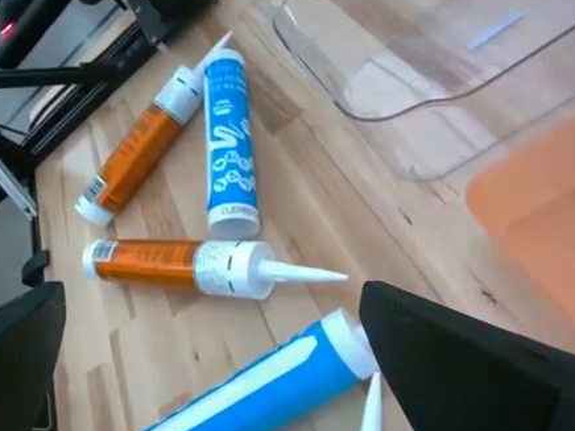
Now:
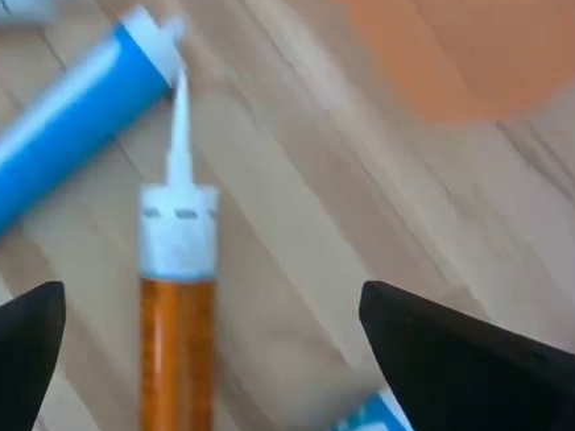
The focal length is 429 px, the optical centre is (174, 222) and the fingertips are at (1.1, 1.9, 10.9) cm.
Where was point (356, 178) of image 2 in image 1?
out of view
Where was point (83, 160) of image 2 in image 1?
[273, 429]
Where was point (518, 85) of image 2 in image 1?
out of view
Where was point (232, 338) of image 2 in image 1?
out of view
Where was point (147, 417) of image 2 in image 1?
out of view
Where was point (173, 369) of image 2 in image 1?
out of view
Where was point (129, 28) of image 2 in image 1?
[326, 328]
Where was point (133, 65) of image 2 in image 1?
[327, 359]
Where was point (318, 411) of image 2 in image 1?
out of view
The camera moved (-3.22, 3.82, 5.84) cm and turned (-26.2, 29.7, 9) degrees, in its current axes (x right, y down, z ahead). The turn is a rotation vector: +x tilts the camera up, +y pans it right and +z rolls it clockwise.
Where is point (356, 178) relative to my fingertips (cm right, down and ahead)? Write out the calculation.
In image 1: out of view, so can't triangulate
Depth ≈ 27.5 cm
Right of the camera = (x - centre x) · depth / focal length = (356 - 174) · 27.5 / 429 = 11.7 cm
Down from the camera = (y - centre y) · depth / focal length = (178 - 222) · 27.5 / 429 = -2.8 cm
Offset = (right, down, depth) - fingertips = (11.7, -2.8, 27.5) - (1.1, 1.9, 10.9) = (10.6, -4.7, 16.6) cm
Between the fingers? no
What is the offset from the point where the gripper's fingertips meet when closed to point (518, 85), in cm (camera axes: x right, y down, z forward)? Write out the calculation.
In image 1: out of view, so can't triangulate
Depth ≈ 25.4 cm
Right of the camera ≈ 20.7 cm
Down from the camera ≈ -8.2 cm
Offset = (right, down, depth) - fingertips = (20.7, -8.2, 25.4) - (1.1, 1.9, 10.9) = (19.6, -10.1, 14.5) cm
Between the fingers? no
